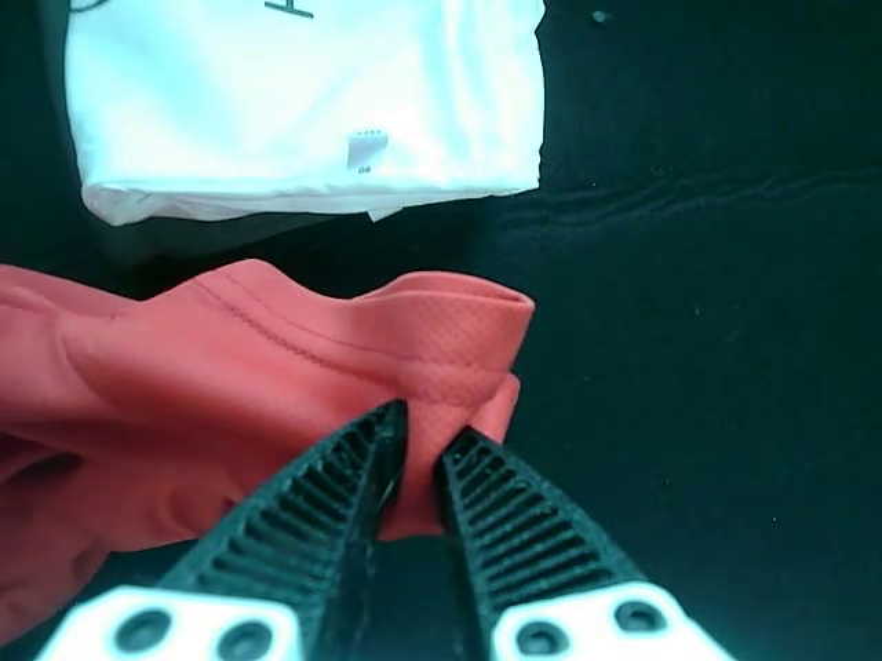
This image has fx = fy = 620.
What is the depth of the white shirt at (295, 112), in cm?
21.5
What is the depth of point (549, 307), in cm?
28.4
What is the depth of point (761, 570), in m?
0.296
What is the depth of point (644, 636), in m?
0.075
